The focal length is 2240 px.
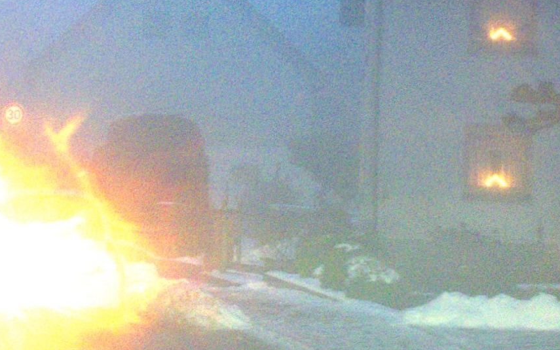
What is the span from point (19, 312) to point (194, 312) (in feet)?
9.21

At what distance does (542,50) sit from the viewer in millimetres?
42257

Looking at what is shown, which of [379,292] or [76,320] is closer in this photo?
[76,320]

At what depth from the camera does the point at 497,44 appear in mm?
42319

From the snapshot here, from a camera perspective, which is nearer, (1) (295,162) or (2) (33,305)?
(2) (33,305)

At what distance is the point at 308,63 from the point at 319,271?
4320cm

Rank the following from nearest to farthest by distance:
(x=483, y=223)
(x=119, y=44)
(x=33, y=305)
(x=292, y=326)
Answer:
1. (x=33, y=305)
2. (x=292, y=326)
3. (x=483, y=223)
4. (x=119, y=44)

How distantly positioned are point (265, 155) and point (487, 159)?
25835 mm

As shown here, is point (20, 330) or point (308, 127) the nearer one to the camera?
point (20, 330)

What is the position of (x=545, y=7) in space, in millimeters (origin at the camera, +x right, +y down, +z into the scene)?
(4994, -3128, 42610)

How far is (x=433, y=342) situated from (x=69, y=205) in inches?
142

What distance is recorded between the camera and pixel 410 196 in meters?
42.1

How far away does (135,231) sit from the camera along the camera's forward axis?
2102 cm

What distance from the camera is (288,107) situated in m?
73.6

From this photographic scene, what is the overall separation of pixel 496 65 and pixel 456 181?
226 cm

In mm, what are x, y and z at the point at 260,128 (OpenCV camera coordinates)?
(-645, -1493, 73514)

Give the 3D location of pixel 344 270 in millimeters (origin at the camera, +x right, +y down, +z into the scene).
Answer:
(799, 1167, 27767)

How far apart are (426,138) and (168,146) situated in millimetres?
5132

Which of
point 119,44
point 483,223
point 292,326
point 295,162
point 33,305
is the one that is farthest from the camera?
point 119,44

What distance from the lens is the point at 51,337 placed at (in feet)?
68.1

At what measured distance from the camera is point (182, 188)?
40.7 metres

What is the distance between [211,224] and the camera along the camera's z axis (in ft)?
131

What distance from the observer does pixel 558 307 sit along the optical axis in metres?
22.8
